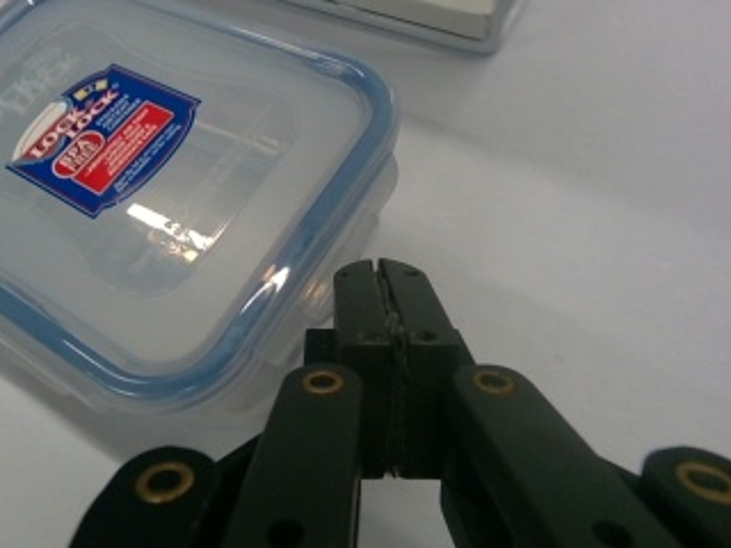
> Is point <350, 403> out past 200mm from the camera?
Nope
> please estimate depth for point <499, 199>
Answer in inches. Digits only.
6.2
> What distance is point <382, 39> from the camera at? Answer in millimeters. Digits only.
193
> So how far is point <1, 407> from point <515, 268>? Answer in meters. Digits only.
0.155
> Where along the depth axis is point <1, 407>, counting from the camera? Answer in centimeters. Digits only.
13.7
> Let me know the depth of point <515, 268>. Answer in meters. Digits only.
0.148
